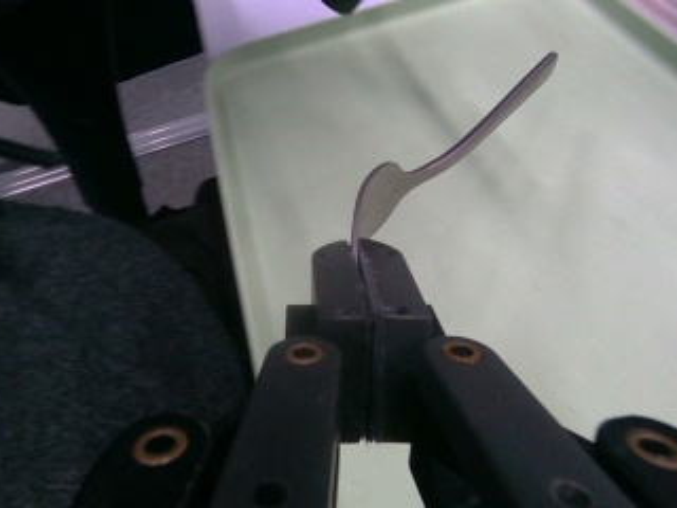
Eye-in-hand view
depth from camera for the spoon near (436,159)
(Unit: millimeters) 250 mm.
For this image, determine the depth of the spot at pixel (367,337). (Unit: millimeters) 83 mm.
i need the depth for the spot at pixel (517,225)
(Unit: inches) 8.9 in.
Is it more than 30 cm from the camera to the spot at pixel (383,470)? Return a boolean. False
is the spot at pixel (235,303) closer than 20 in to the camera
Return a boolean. True
